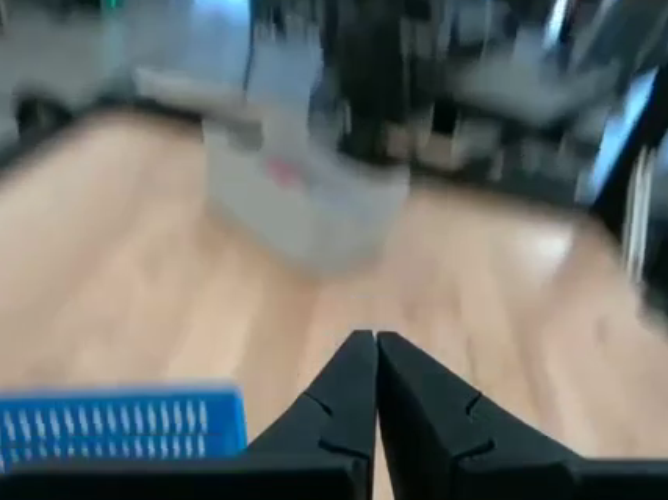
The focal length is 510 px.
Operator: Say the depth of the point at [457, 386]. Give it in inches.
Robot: 3.1 in.
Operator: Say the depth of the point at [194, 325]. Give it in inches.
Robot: 16.2 in.
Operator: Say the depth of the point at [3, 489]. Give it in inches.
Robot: 1.4 in.
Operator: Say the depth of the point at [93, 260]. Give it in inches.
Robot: 17.8 in.
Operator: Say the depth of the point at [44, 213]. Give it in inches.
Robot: 19.5 in.
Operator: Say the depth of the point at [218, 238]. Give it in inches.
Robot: 20.6 in.
